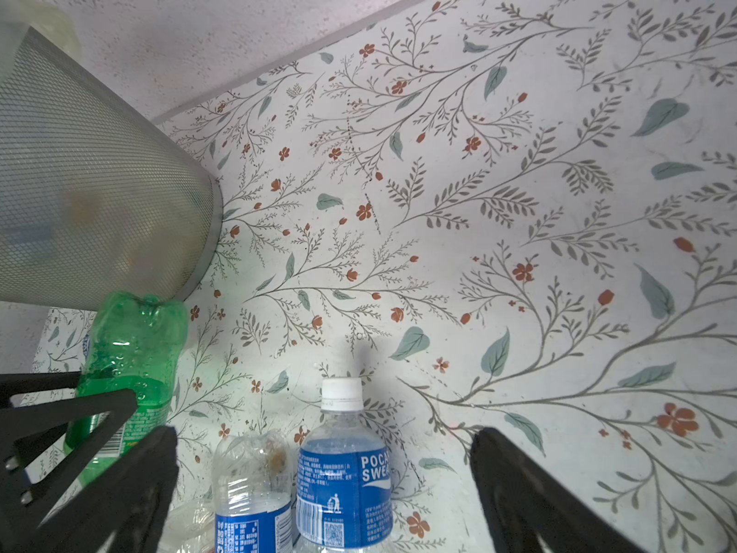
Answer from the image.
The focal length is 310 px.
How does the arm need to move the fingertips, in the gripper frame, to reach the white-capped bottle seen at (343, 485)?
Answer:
Right: 1 cm; down: 11 cm; forward: 5 cm.
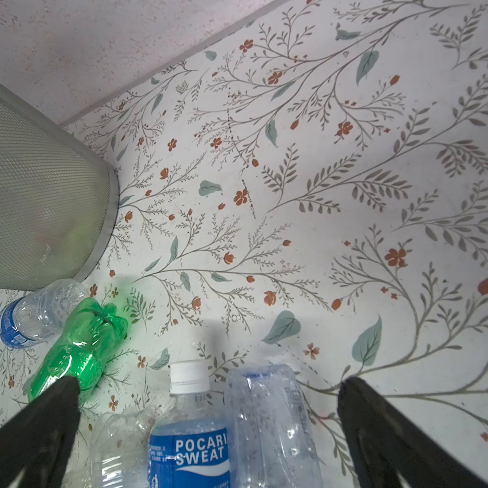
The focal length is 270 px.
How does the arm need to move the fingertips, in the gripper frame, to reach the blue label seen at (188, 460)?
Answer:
Left: 2 cm; down: 11 cm; forward: 3 cm.
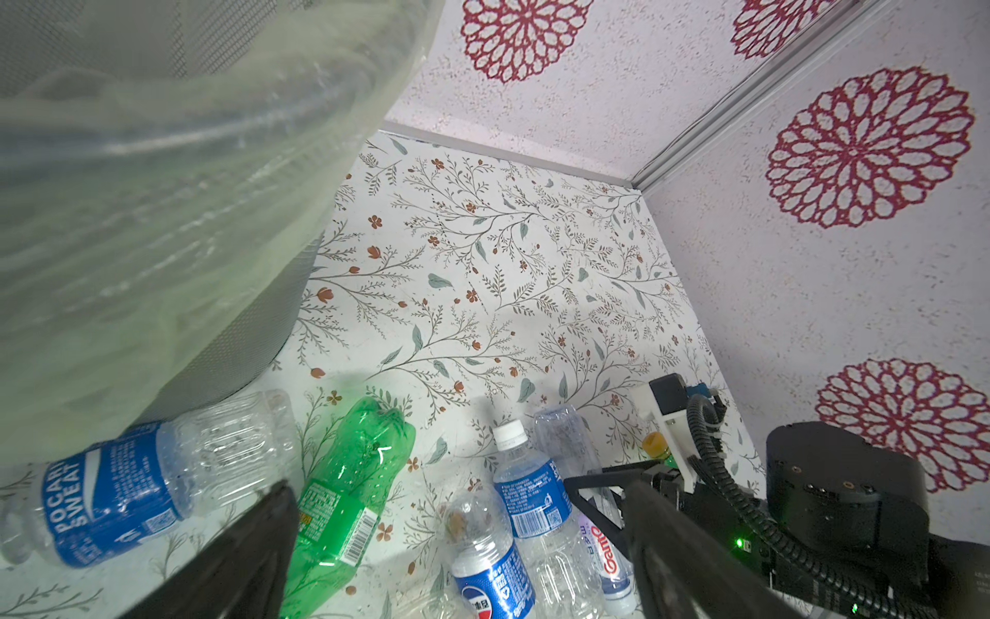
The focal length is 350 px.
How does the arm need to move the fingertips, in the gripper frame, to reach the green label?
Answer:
Left: 9 cm; down: 14 cm; forward: 8 cm.
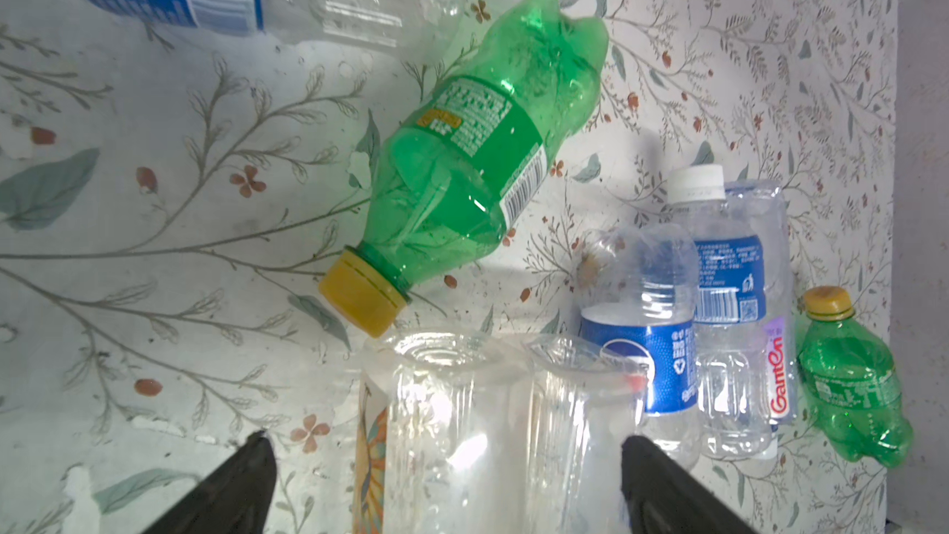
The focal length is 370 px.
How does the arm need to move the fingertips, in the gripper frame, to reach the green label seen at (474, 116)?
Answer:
Right: 1 cm; up: 7 cm; forward: 7 cm.
